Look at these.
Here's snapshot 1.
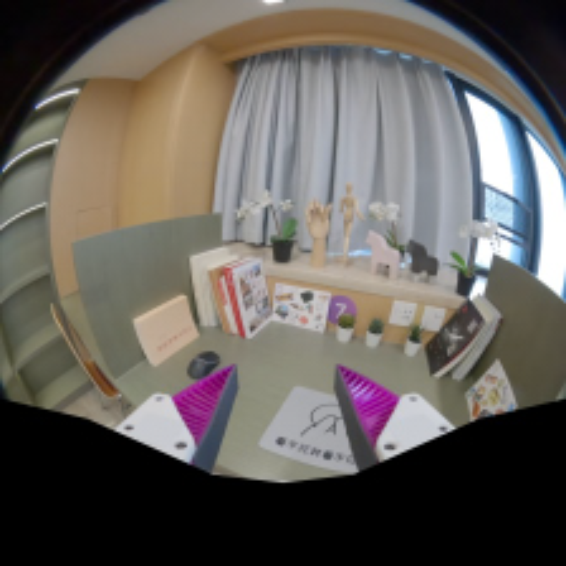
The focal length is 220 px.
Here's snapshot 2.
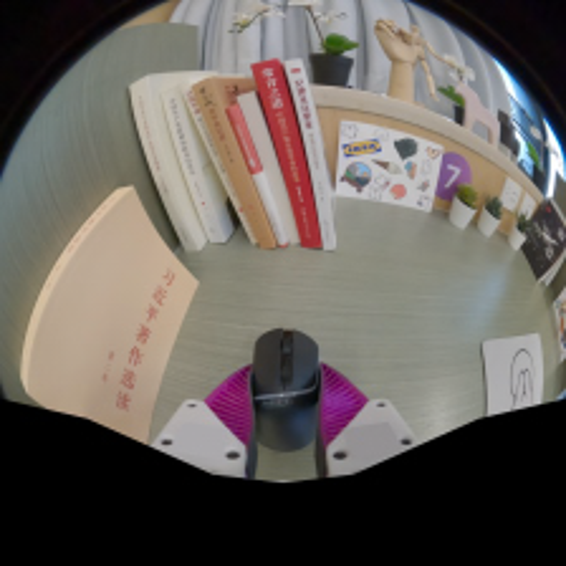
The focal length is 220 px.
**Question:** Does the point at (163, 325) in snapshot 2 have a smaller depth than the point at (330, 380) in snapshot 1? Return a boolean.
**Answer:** True

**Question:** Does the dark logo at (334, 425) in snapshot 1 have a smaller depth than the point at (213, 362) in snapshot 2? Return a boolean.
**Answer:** False

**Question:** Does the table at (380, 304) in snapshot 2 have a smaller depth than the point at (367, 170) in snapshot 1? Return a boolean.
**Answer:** True

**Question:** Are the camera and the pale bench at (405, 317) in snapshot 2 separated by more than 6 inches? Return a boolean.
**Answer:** True

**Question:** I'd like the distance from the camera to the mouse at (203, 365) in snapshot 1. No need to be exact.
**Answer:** 21 inches.

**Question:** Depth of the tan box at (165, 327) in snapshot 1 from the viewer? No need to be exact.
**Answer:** 23 inches.

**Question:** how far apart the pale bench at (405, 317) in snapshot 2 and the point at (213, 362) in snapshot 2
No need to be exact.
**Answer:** 8 inches.

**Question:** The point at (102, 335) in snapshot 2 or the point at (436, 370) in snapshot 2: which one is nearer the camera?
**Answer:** The point at (102, 335) in snapshot 2.

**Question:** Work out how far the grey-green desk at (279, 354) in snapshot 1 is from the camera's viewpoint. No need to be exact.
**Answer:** 25 inches.

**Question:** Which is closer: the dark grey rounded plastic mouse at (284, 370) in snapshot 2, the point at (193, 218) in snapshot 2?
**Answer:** The dark grey rounded plastic mouse at (284, 370) in snapshot 2.

